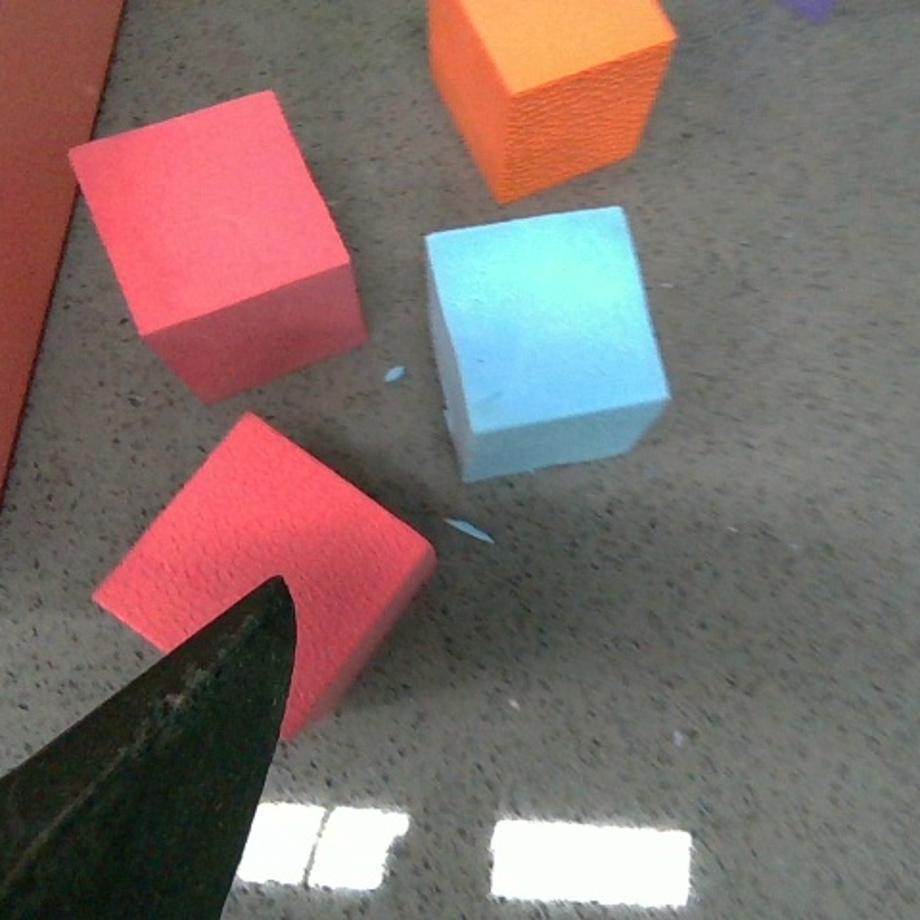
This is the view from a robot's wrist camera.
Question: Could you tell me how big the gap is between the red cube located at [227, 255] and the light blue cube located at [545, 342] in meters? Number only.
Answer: 0.021

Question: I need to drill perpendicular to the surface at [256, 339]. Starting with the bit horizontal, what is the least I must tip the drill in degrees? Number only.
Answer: 0

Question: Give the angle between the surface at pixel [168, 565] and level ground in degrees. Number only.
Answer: 2

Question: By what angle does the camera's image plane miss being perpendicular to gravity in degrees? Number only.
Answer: 15

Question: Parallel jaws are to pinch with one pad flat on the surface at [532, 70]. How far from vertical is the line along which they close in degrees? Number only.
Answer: 3

